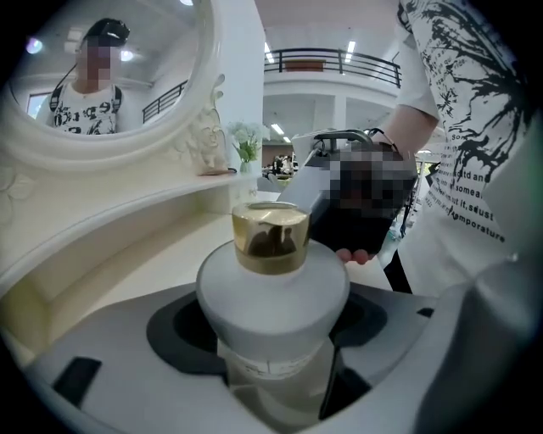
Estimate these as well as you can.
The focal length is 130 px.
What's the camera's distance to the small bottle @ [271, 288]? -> approximately 6.6 cm
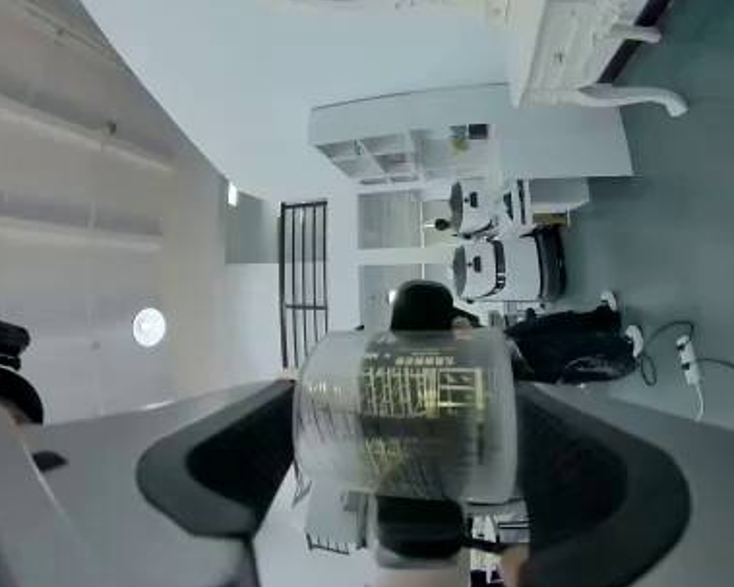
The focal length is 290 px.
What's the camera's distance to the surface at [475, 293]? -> approximately 270.1 cm
